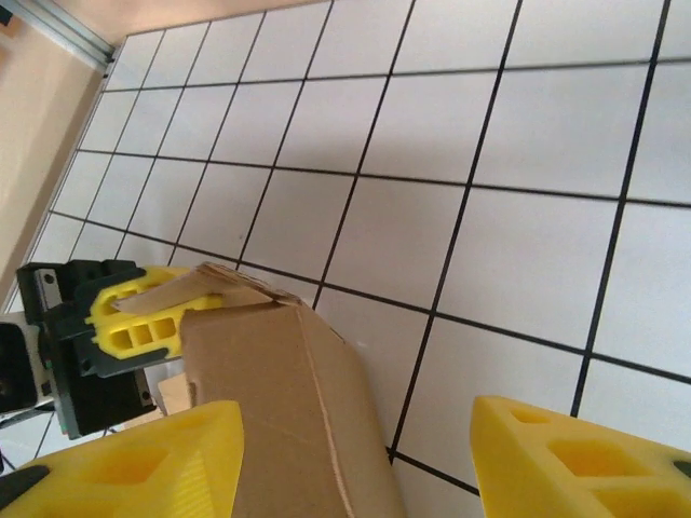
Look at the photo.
* **camera depth of point (574,257):** 27.2 cm
* **camera range to the box near (281,389):** 16.1 cm
* **estimated 3D distance, the box near (281,389) to point (574,257):** 21.1 cm
* **sensor-to-point (295,366) distance:** 16.5 cm
* **deeper of point (668,289) and point (555,70):** point (555,70)
* **point (238,391) camera distance:** 15.9 cm
